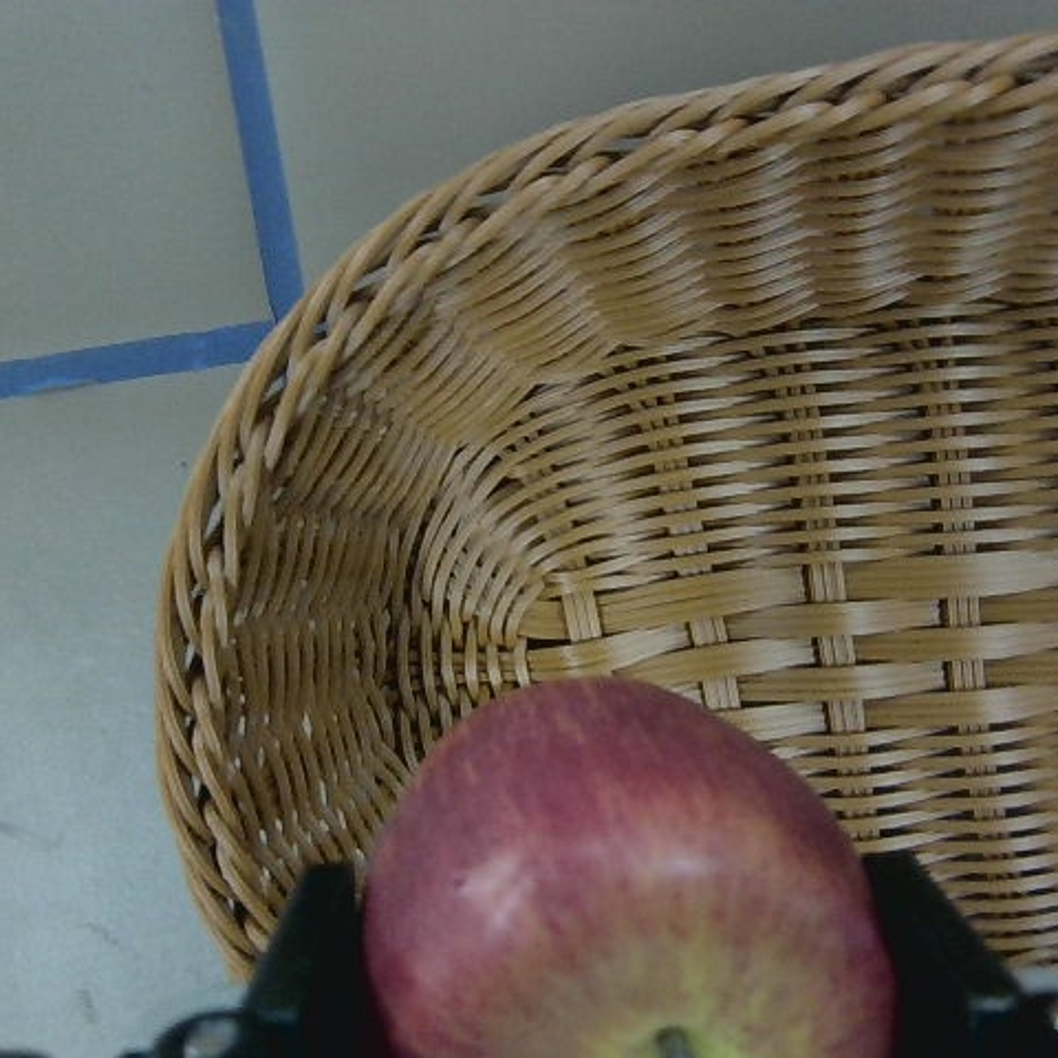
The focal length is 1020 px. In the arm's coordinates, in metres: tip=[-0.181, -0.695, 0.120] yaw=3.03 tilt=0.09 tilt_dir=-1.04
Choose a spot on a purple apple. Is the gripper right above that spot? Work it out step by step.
Purple apple: pixel (605, 880)
Where the gripper would land: (605, 900)
Gap right in the image ≈ 0.000 m
Gap up in the image ≈ 0.016 m
Image right, in the arm's axes = (cos(yaw), sin(yaw)) = (cos(3.03), sin(3.03)) = (-0.994, 0.111)
Image up, in the arm's axes = (-sin(yaw), cos(yaw)) = (-0.111, -0.994)
Move = gap right * image right + gap up * image up = 0.000 * (-0.994, 0.111) + 0.016 * (-0.111, -0.994) = (-0.002, -0.016) m
Target = tip + move = (-0.181, -0.695) + (-0.002, -0.016) = (-0.183, -0.711) m
Length of the move = sqrt((-0.002)^2 + (-0.016)^2) = 0.016 m
Lined up (within 0.02 m)? 0.016 < 0.02, so yes
